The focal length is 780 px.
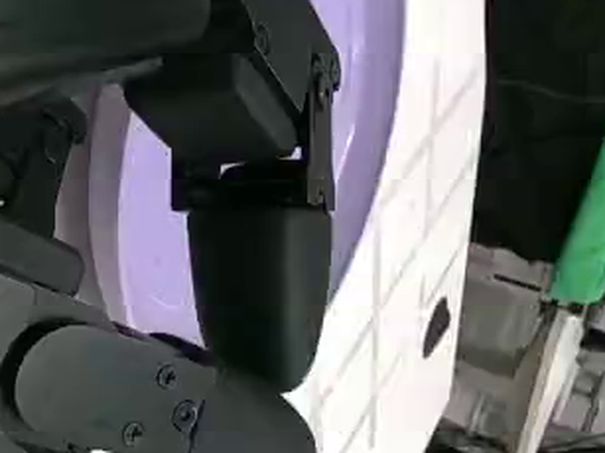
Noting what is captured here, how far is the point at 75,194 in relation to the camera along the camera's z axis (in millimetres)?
211

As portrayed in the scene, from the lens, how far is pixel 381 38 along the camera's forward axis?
13.50 inches

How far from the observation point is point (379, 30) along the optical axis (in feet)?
1.117

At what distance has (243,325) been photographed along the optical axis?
0.424 ft

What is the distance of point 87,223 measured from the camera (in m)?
0.216

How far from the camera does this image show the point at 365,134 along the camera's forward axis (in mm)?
364

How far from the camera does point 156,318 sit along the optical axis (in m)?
0.260

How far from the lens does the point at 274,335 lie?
0.129 meters

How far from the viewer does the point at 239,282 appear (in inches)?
5.06
